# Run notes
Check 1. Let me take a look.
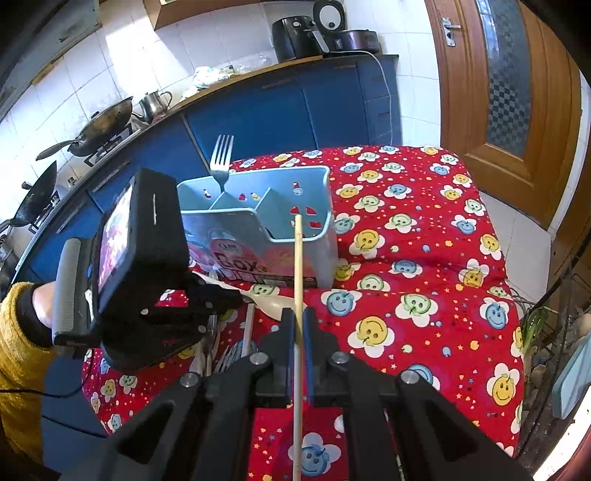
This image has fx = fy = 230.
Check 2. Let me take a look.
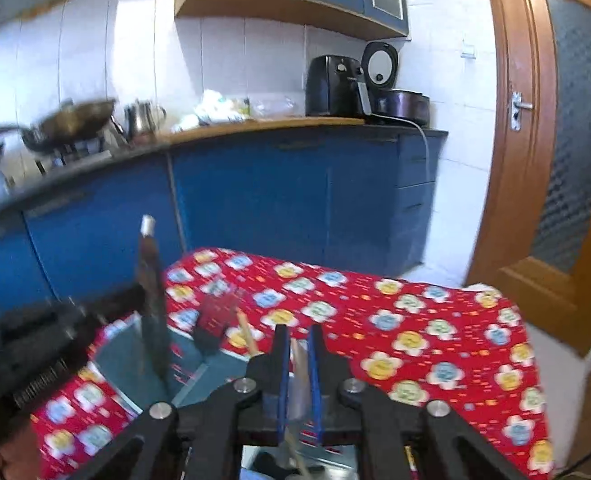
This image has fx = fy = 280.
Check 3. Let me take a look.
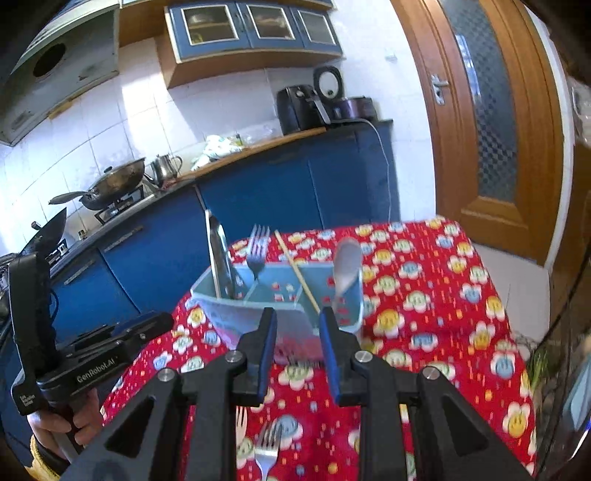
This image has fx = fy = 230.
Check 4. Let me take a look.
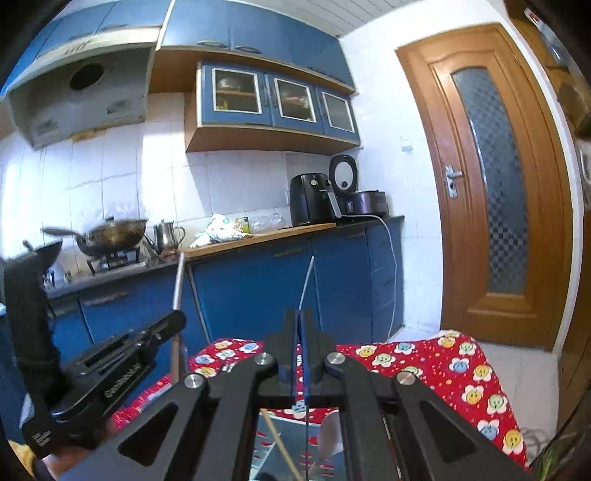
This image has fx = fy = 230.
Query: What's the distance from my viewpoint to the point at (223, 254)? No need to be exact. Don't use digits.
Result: six hundred eighty-seven millimetres
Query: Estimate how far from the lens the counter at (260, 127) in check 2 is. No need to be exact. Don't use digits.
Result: six hundred thirty-five millimetres
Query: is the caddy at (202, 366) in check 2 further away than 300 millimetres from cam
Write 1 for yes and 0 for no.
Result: 0
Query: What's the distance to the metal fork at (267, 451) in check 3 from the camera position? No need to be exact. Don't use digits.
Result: one hundred sixty-one millimetres
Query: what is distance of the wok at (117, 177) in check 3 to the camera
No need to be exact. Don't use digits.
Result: five hundred eighty-two millimetres
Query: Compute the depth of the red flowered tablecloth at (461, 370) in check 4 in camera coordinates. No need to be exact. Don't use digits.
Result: two hundred fifty-three millimetres
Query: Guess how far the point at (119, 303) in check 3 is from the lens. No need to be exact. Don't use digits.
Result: five hundred sixty-nine millimetres
